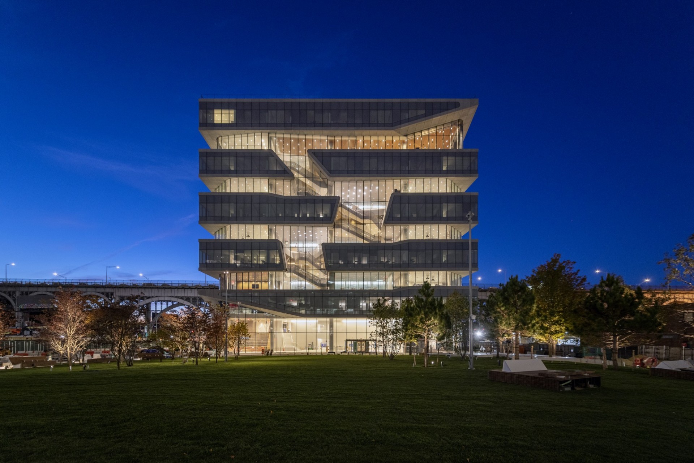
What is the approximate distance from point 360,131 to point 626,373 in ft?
188

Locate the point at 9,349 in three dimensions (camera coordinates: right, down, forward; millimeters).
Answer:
(-47939, 16724, 63688)

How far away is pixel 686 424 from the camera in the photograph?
13.1 m

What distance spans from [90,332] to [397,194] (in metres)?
48.3

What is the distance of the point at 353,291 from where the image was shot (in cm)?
7225

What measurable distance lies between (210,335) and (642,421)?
36654 millimetres

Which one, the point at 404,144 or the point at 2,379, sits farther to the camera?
the point at 404,144

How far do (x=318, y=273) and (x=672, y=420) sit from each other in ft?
209

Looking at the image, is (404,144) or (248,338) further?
(404,144)

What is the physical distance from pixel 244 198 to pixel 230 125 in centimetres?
1376

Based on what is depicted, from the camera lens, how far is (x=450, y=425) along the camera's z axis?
12344 millimetres

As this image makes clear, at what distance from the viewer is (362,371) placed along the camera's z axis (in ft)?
94.8

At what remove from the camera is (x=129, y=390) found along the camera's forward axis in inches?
741

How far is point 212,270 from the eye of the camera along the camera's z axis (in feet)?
237

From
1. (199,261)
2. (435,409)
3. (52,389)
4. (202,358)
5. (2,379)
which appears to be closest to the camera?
(435,409)

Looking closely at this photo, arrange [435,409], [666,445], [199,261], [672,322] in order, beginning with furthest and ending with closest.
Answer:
[199,261], [672,322], [435,409], [666,445]

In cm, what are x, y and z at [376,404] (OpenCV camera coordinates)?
(104, 601, 1561)

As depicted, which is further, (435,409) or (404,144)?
(404,144)

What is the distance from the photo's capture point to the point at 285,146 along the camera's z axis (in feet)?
259

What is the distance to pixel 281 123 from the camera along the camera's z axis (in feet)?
253

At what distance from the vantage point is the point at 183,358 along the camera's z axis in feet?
153

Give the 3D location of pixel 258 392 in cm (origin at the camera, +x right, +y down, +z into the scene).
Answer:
(-360, 656, 1830)

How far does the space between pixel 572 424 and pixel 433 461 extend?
5.72 m
